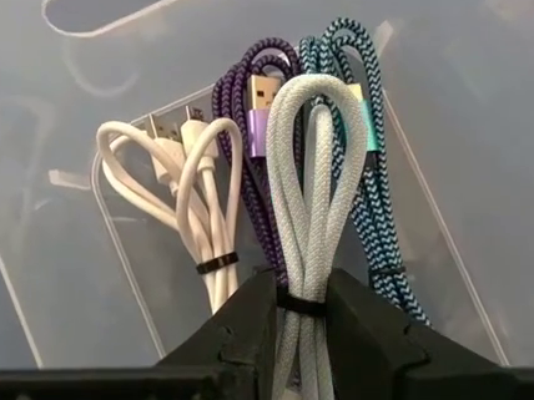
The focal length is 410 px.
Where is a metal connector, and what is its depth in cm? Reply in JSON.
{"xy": [265, 85], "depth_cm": 13.3}
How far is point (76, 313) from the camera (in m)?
0.17
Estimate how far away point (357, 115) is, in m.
0.11
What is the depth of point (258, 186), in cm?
13.1
